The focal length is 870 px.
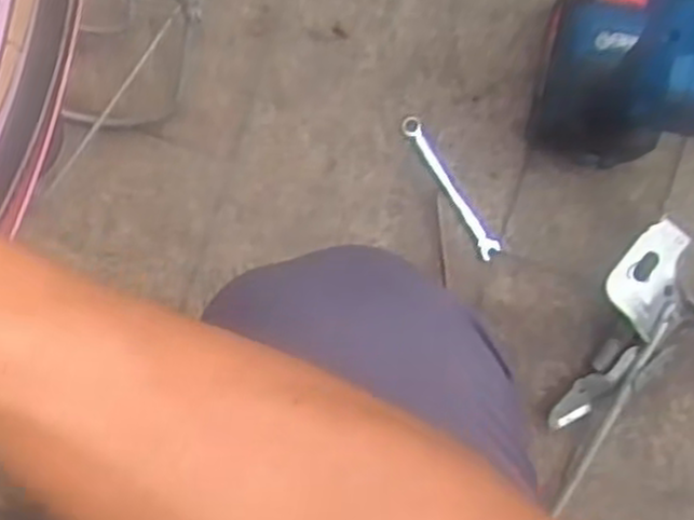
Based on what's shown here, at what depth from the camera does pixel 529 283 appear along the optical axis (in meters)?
0.605

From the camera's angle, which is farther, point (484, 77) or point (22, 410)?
point (484, 77)

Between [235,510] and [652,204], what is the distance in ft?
1.482

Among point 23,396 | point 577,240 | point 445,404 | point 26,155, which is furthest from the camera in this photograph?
point 577,240

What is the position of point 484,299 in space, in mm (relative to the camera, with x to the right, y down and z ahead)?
(96, 28, 610)

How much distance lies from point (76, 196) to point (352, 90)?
0.680 feet

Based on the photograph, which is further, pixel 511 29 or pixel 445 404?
pixel 511 29

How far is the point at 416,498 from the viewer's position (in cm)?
22.5

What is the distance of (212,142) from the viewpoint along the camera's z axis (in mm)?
606

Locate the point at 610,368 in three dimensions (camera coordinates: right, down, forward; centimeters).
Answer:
(17.8, 7.3, 58.8)

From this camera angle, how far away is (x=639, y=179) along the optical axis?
59.5 centimetres

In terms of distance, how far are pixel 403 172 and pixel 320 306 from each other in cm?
30.5

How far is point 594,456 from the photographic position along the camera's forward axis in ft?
1.962

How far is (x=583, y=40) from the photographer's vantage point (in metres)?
0.521

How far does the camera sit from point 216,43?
599mm

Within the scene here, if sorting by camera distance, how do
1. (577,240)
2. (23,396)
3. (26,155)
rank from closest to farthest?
(23,396) → (26,155) → (577,240)

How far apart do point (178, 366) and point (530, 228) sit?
409mm

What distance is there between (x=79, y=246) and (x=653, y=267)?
393mm

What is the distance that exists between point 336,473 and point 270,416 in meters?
0.023

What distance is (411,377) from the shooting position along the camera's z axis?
1.008ft

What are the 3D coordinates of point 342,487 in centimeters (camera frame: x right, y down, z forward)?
(-0.1, 5.9, 22.5)

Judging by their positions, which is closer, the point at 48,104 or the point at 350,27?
the point at 48,104

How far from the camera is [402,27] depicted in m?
0.600
